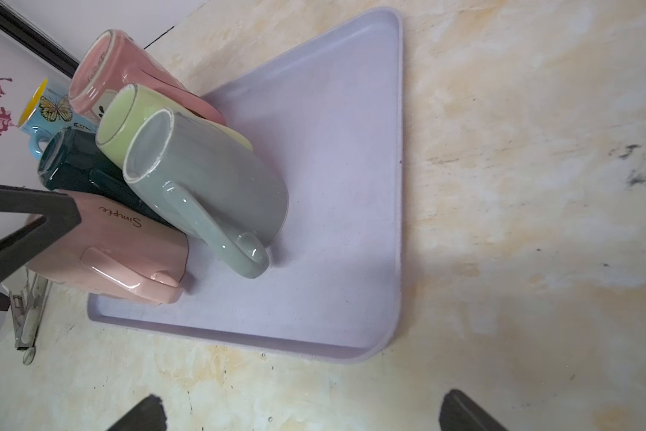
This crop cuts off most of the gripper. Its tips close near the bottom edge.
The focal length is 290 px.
How much more must the gripper move forward for its fingers to be level with the grey ceramic mug located at (204, 182)? (Unit: centimeters) Number only.
Answer: 12.0
By how much should the gripper move forward to bring its tips level with the tray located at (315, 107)? (Unit: centimeters) Number only.
Answer: 23.2
L/R offset to the tray from the tips? (Unit: centimeters) Number only. Count right as positive.
Answer: +0.9
What's the approach-axis offset to the pink ceramic mug located at (121, 255) from the fingertips? (Unit: centimeters) Number only.
Answer: 14.9
Tell me the sideways distance I'd have to cover to line up with the pink ceramic mug located at (121, 255). (Unit: centimeters) Number only. Count right as positive.
Answer: -15.5
Looking at the image, is the grey ceramic mug located at (204, 182) situated on the gripper's left or right?
Answer: left
